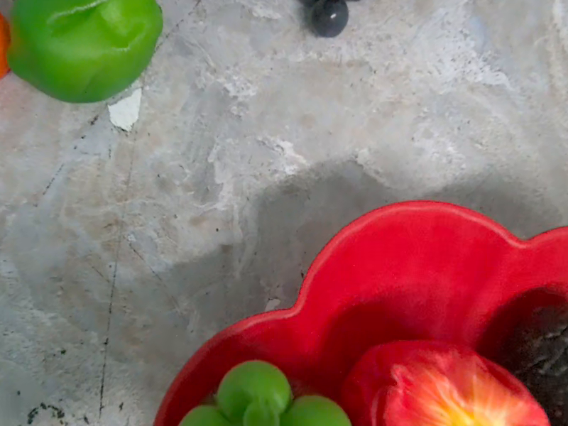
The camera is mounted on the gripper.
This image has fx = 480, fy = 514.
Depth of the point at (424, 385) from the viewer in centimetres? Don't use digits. fifteen centimetres
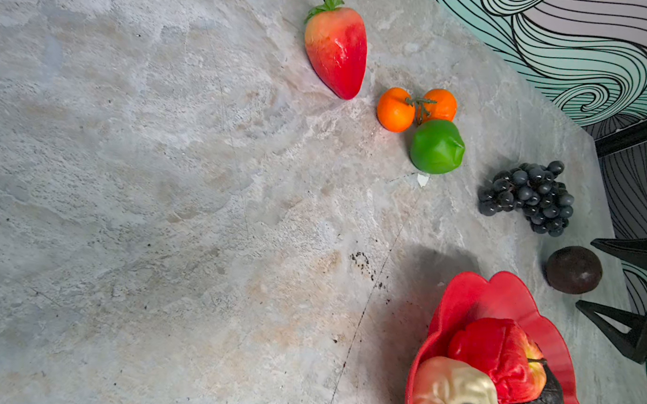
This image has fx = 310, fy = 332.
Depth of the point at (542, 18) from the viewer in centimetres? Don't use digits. fifty-eight centimetres
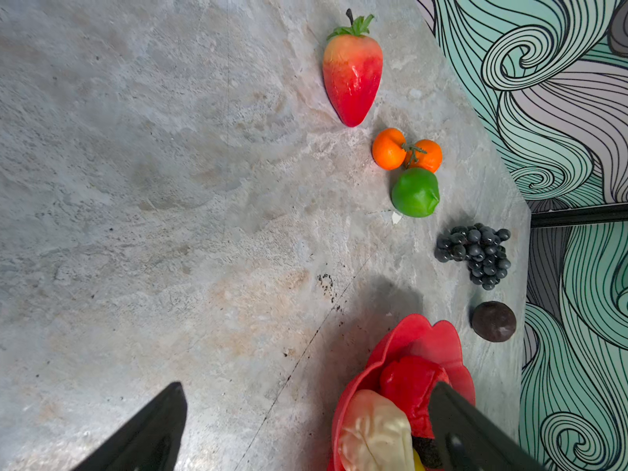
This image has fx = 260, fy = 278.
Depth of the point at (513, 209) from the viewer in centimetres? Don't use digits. sixty-five centimetres
